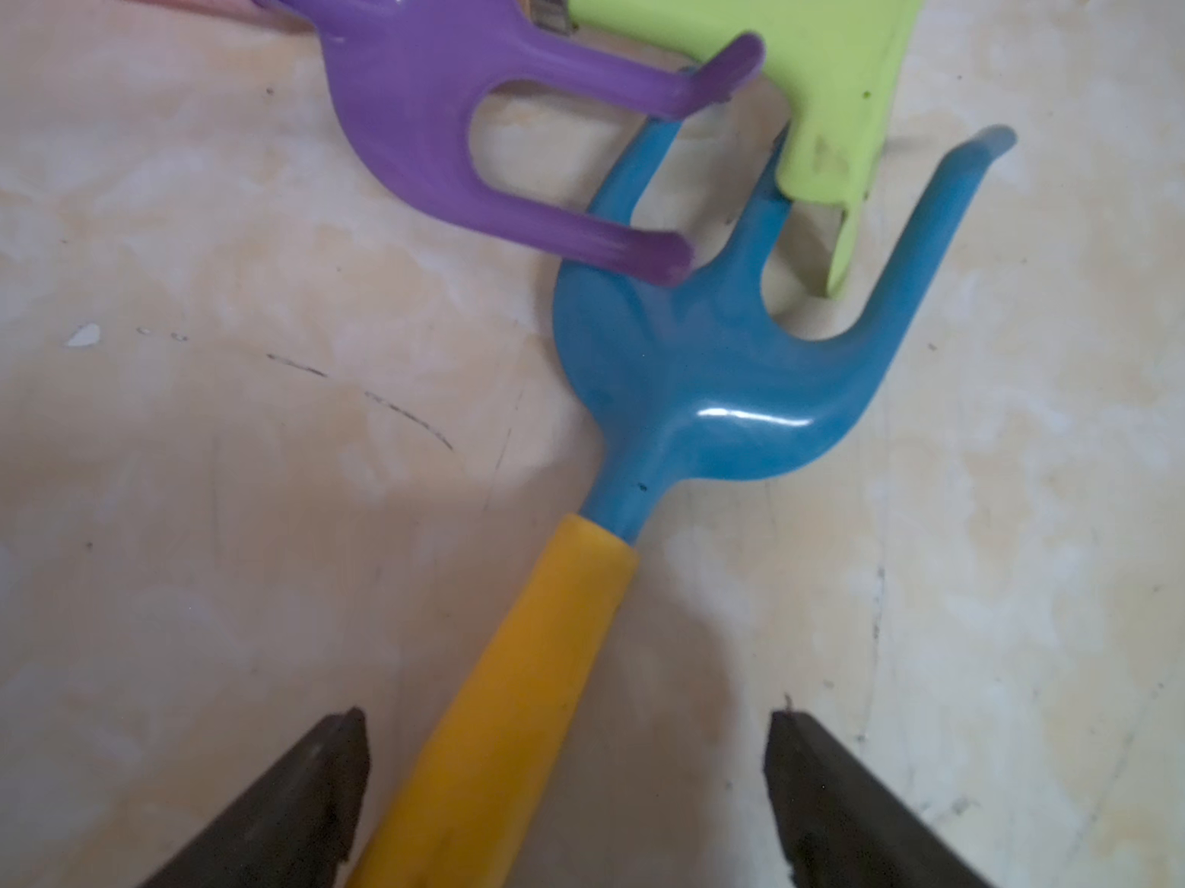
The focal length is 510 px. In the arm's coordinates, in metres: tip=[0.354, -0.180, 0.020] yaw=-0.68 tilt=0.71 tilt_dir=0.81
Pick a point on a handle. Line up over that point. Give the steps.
Handle: at (441, 853)
Spot straight below the gripper: (563, 740)
Error right in the picture ≈ -0.021 m
Error up in the picture ≈ -0.013 m
Picture right, in the arm's axes = (cos(yaw), sin(yaw)) = (cos(-0.68), sin(-0.68)) = (0.778, -0.629)
Picture up, in the arm's axes = (-sin(yaw), cos(yaw)) = (0.629, 0.778)
Move = error right × picture right + error up × picture up = -0.021 × (0.778, -0.629) + (-0.013) × (0.629, 0.778) = (-0.025, 0.003) m
Goal = tip + move = (0.354, -0.180) + (-0.025, 0.003) = (0.329, -0.177) m
Distance to move = √((-0.025)² + 0.003²) = 0.025 m
Lined up before the move (within 0.02 m)? 0.025 ≥ 0.02, so no
